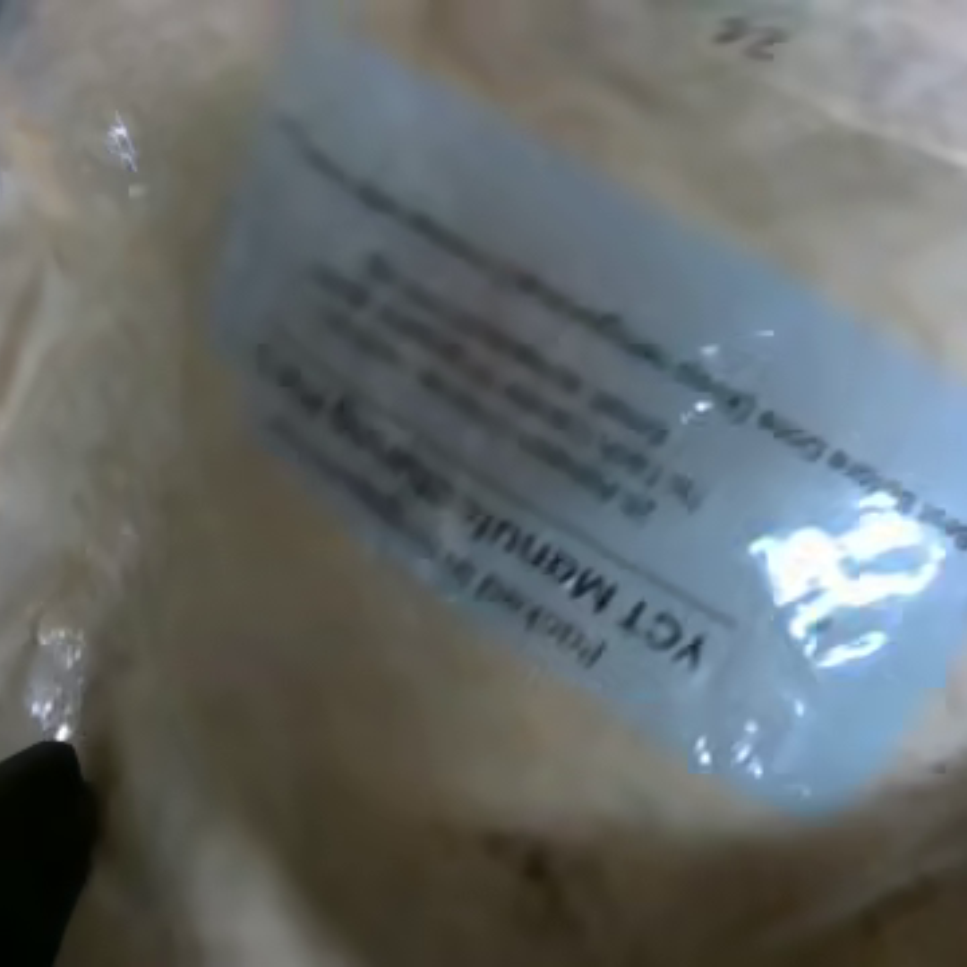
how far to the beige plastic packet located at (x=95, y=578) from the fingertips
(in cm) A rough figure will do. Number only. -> 5
